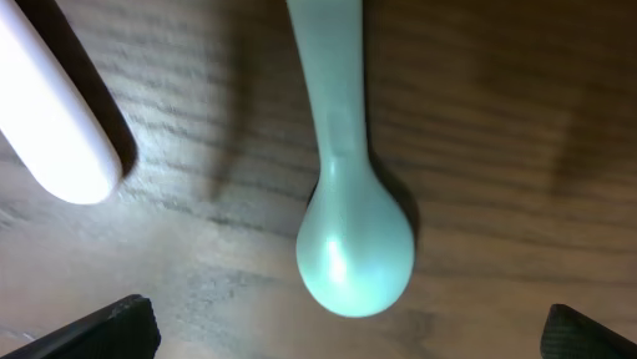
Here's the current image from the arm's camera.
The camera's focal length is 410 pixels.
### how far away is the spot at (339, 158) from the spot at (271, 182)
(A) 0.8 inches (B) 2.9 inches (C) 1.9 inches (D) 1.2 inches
(A) 0.8 inches

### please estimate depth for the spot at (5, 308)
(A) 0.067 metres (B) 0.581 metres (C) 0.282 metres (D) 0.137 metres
(D) 0.137 metres

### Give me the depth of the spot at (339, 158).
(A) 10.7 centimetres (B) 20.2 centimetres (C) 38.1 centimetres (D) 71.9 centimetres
(A) 10.7 centimetres

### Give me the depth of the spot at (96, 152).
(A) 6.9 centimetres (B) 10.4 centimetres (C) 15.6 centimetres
(B) 10.4 centimetres

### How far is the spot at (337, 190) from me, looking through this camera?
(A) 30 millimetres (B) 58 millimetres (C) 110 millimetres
(C) 110 millimetres

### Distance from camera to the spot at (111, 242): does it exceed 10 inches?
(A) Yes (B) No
(B) No

